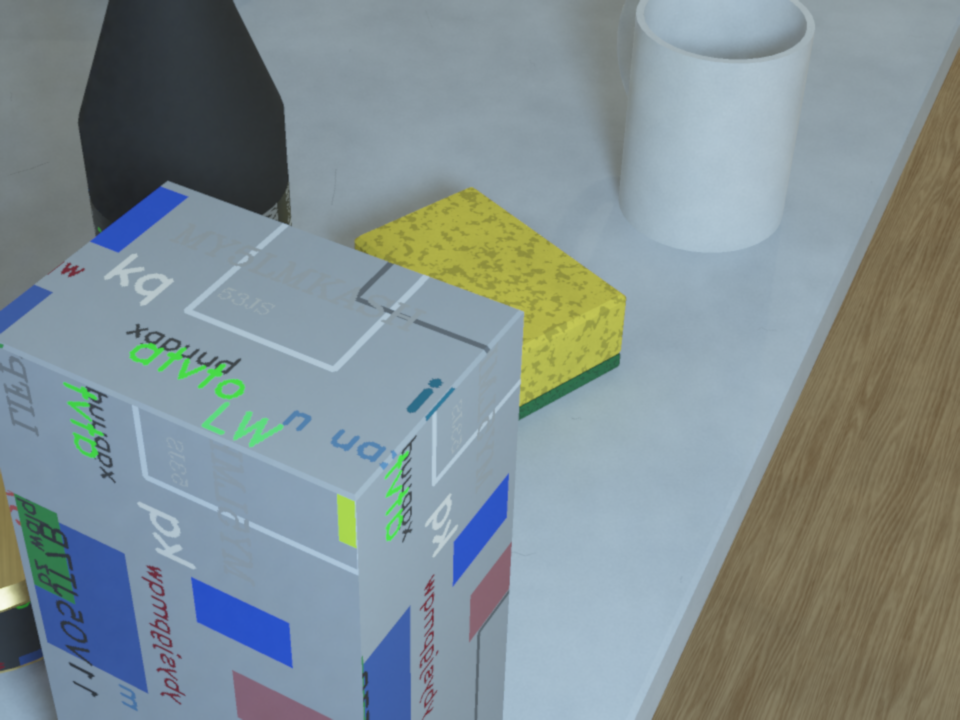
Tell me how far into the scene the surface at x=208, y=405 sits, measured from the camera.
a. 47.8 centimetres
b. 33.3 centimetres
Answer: b.
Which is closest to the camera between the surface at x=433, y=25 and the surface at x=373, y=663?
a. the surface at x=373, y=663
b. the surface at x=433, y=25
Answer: a.
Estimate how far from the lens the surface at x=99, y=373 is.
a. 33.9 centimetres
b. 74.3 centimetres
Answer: a.
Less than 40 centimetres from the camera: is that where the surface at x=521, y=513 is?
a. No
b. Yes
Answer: a.
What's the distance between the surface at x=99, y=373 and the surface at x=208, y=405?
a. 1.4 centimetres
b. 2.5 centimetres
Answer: b.
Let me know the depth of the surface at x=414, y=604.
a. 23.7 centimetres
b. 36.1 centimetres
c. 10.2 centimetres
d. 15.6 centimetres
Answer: b.
